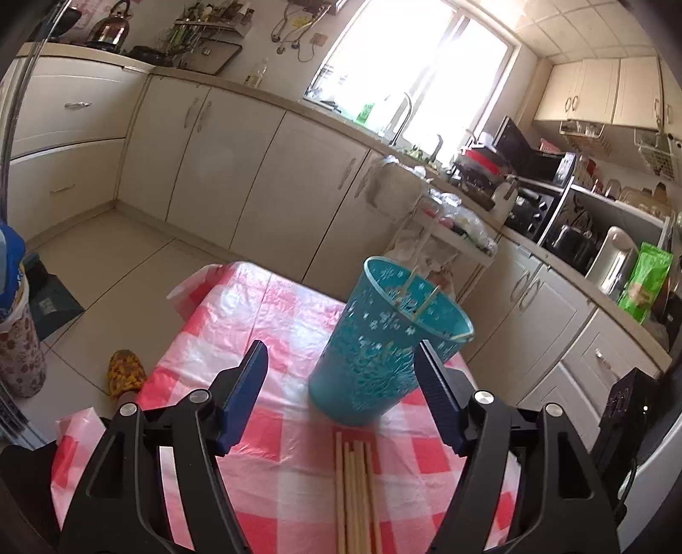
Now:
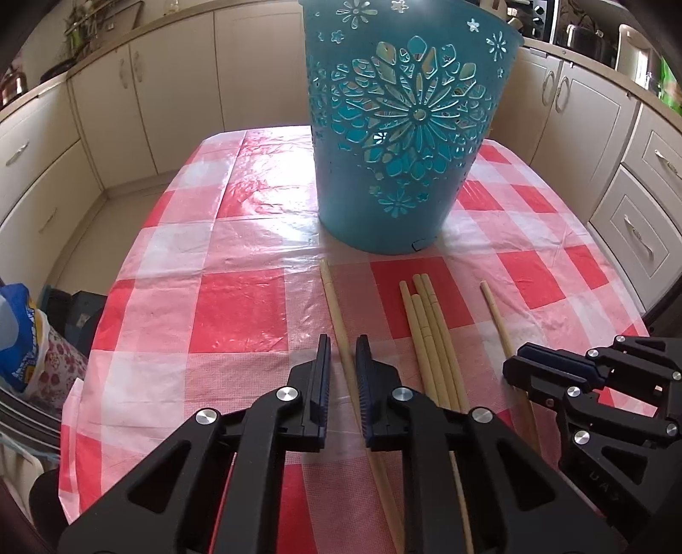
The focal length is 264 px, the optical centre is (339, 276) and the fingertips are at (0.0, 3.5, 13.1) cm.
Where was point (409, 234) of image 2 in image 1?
[360, 418]
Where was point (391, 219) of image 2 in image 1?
[354, 410]
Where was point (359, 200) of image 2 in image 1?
[341, 396]
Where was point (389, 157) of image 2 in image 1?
[367, 387]
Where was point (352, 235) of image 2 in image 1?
[326, 407]
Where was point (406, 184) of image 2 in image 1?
[370, 399]
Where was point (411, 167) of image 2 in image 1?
[376, 394]
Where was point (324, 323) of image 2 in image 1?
[301, 453]
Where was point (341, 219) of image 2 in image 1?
[323, 396]
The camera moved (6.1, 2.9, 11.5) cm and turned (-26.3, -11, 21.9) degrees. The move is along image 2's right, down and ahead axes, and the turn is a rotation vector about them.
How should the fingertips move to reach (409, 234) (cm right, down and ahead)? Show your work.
In image 1: (360, 418)
Lens distortion: too large to triangulate
Depth by eye ≈ 16.3 cm
Right of the camera ≈ 4.5 cm
Down from the camera ≈ -2.7 cm
From the fingertips = (right, down, depth) − fingertips = (4.5, -2.7, 16.3) − (0.0, 3.5, 13.1) = (4.5, -6.2, 3.2) cm
If I closed now, would that point be between the fingertips? no
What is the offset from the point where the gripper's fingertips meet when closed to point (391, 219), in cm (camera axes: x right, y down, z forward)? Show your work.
In image 1: (354, 410)
Lens distortion: too large to triangulate
Depth by eye ≈ 15.2 cm
Right of the camera ≈ 3.1 cm
Down from the camera ≈ -3.4 cm
From the fingertips = (right, down, depth) − fingertips = (3.1, -3.4, 15.2) − (0.0, 3.5, 13.1) = (3.1, -6.9, 2.1) cm
If I closed now, would that point be between the fingertips? no
